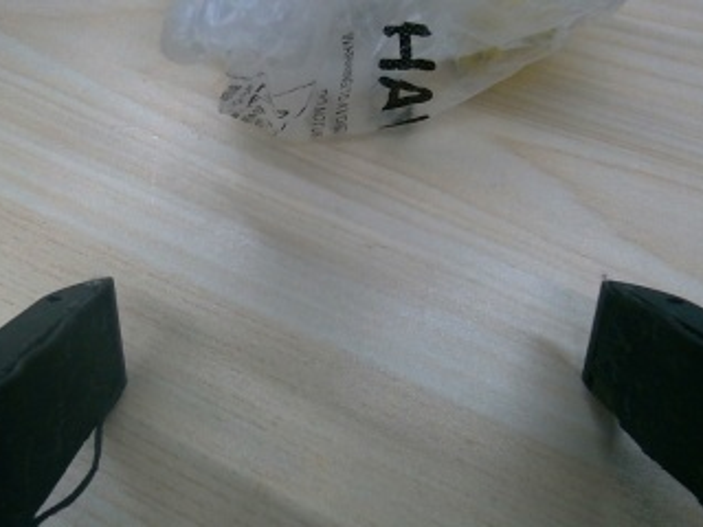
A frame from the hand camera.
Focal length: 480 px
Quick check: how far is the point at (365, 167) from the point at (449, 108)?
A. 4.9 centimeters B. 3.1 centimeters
B
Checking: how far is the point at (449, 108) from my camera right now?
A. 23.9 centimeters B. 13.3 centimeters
B
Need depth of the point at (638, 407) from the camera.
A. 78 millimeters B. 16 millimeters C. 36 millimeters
A
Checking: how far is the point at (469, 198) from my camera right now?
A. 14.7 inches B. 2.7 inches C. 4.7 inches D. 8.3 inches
C
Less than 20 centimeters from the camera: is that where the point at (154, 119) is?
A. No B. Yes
B
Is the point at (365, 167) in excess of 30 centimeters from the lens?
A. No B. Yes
A
